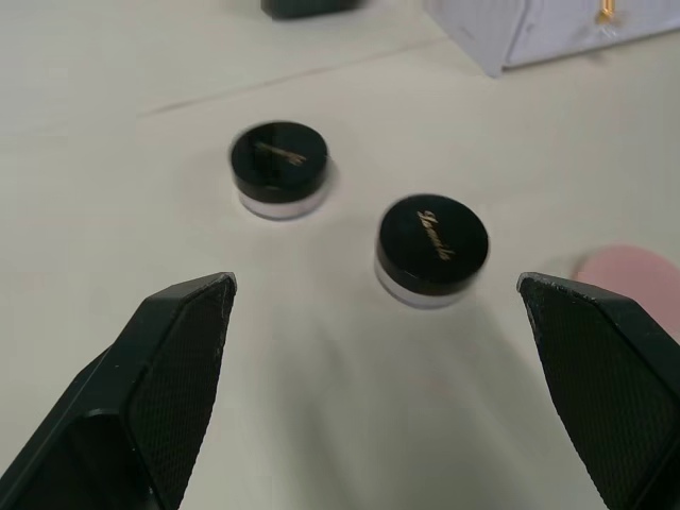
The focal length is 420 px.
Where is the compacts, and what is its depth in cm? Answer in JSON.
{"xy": [429, 245], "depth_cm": 19.5}
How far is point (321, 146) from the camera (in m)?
0.23
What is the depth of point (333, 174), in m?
0.26
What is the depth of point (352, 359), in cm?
18.7
